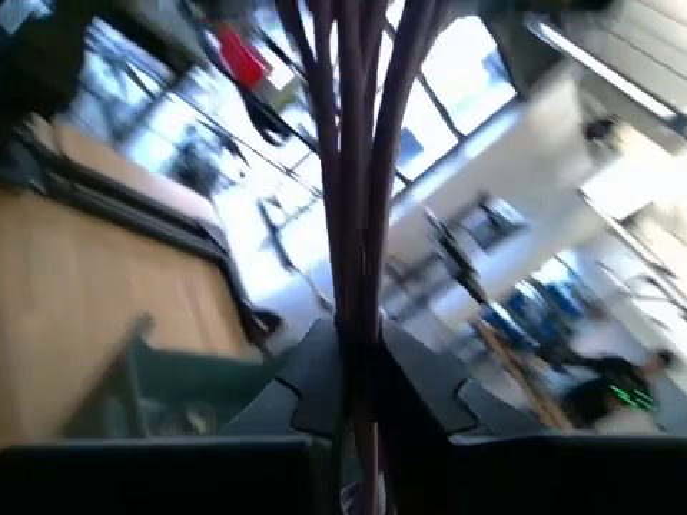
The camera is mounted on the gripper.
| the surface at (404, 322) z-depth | 3.72 m. |
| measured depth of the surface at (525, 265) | 4.95 m. |
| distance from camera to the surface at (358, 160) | 0.08 m. |
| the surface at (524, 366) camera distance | 3.07 m. |
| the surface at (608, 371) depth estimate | 3.04 m. |
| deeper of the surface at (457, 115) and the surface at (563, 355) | The surface at (457, 115). |
